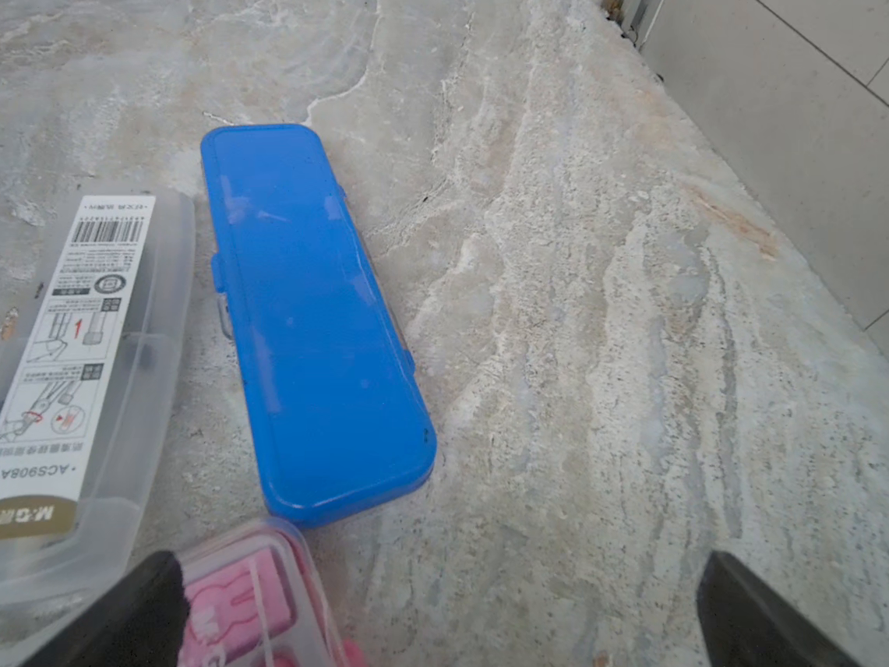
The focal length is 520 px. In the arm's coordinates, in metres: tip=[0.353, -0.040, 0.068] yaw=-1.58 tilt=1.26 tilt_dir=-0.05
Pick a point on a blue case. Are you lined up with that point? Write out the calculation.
Blue case: pixel (342, 431)
Going straight down, the gripper lands at: (403, 650)
Gap right in the picture ≈ -0.022 m
Gap up in the picture ≈ 0.046 m
Picture right, in the arm's axes = (cos(yaw), sin(yaw)) = (cos(-1.58), sin(-1.58)) = (-0.009, -1.000)
Picture up, in the arm's axes = (-sin(yaw), cos(yaw)) = (1.000, -0.009)
Move = gap right × picture right + gap up × picture up = -0.022 × (-0.009, -1.000) + 0.046 × (1.000, -0.009) = (0.046, 0.022) m
Target = tip + move = (0.353, -0.040) + (0.046, 0.022) = (0.399, -0.018) m
Distance to move = √(0.046² + 0.022²) = 0.051 m
Lined up (within 0.02 m)? 0.051 ≥ 0.02, so no
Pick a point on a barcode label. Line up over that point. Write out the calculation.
Barcode label: pixel (98, 230)
Going straight down, the gripper lands at: (403, 650)
Gap right in the picture ≈ -0.116 m
Gap up in the picture ≈ 0.107 m
Picture right, in the arm's axes = (cos(yaw), sin(yaw)) = (cos(-1.58), sin(-1.58)) = (-0.009, -1.000)
Picture up, in the arm's axes = (-sin(yaw), cos(yaw)) = (1.000, -0.009)
Move = gap right × picture right + gap up × picture up = -0.116 × (-0.009, -1.000) + 0.107 × (1.000, -0.009) = (0.108, 0.115) m
Target = tip + move = (0.353, -0.040) + (0.108, 0.115) = (0.461, 0.075) m
Distance to move = √(0.108² + 0.115²) = 0.158 m
Lined up before moving (within 0.02 m)? 0.158 ≥ 0.02, so no
